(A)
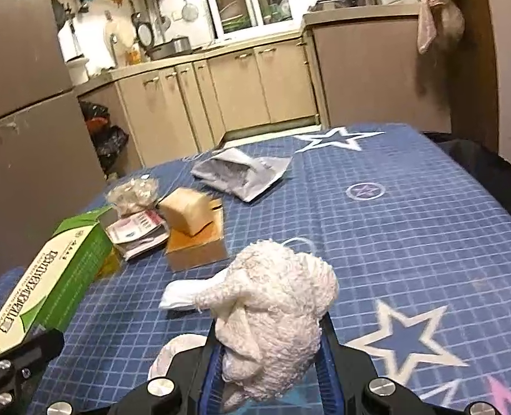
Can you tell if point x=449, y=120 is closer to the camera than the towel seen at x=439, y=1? Nope
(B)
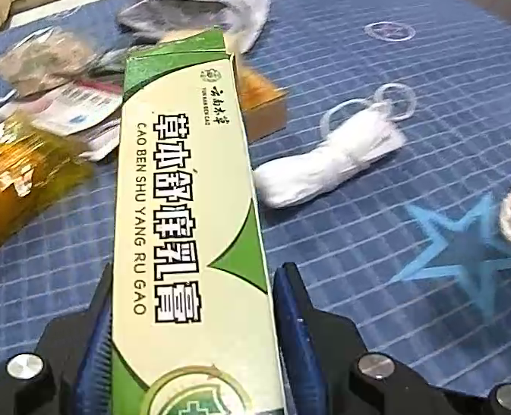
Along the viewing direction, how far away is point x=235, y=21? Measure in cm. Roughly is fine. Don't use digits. Thirty-seven centimetres
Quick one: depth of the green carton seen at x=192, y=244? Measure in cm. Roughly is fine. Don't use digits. Eleven centimetres
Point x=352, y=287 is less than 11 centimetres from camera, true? Nope
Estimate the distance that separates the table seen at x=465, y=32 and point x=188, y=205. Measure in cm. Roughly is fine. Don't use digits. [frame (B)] Thirty-six centimetres
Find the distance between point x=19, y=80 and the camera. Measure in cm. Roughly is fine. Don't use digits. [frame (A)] Seventy centimetres
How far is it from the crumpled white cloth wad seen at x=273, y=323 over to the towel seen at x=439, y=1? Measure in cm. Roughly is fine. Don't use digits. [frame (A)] One hundred sixteen centimetres
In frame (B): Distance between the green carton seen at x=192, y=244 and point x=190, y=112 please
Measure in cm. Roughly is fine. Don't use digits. Five centimetres
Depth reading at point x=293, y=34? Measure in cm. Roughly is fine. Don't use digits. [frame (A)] Two hundred forty-nine centimetres
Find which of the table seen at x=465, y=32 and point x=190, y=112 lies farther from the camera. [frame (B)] The table seen at x=465, y=32
